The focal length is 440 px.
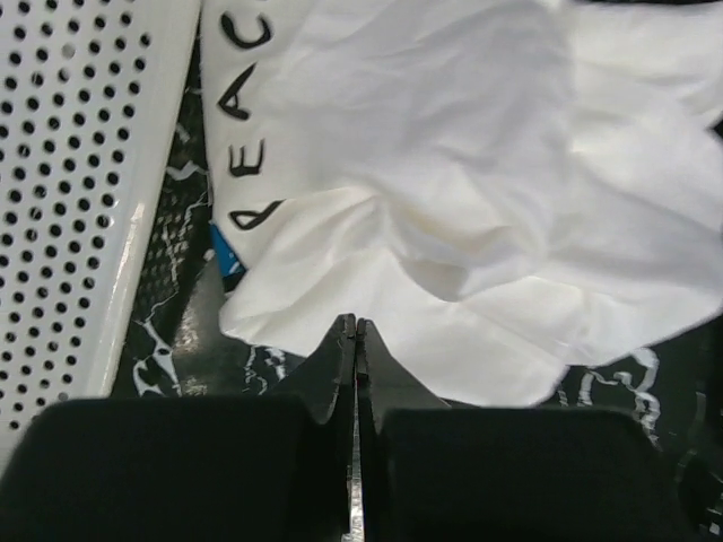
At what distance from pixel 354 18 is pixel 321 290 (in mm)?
134

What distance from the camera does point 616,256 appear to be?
0.755 ft

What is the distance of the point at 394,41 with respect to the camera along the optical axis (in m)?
0.191

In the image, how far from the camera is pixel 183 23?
223mm

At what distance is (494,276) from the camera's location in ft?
0.541

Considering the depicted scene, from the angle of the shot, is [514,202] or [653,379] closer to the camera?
[514,202]

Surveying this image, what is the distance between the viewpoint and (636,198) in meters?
0.240

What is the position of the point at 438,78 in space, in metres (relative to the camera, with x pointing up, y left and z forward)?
(0.081, -0.031, 0.181)

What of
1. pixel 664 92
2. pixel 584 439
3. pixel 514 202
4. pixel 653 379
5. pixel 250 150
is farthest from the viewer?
pixel 653 379

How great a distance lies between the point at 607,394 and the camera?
325 millimetres

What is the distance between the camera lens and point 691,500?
0.366 m

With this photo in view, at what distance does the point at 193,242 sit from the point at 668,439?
38.2 cm

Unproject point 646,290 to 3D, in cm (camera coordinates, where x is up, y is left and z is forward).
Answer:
(-0.8, -14.9, 23.0)

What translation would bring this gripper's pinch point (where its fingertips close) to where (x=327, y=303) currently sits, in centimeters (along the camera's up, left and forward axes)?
(0.4, 1.8, 9.9)

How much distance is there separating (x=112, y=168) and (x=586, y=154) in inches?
10.07

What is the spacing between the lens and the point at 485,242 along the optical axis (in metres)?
0.169

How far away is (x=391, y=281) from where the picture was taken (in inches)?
9.76

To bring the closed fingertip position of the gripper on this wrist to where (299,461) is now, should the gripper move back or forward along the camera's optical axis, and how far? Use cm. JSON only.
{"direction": "back", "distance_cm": 10.7}

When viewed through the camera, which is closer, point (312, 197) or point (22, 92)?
point (312, 197)

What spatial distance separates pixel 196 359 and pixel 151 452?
0.253 metres

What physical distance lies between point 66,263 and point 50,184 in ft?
0.142

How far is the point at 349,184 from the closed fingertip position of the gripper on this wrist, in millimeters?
62

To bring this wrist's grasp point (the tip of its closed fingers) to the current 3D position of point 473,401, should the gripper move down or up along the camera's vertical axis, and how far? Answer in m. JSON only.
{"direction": "down", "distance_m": 0.048}

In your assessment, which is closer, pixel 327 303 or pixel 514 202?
pixel 514 202

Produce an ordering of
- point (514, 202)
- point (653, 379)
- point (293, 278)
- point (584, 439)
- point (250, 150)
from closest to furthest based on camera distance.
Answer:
point (584, 439), point (514, 202), point (250, 150), point (293, 278), point (653, 379)

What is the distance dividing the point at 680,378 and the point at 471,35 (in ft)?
0.994

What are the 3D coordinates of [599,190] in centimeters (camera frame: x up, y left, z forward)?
(4.6, -12.8, 23.7)
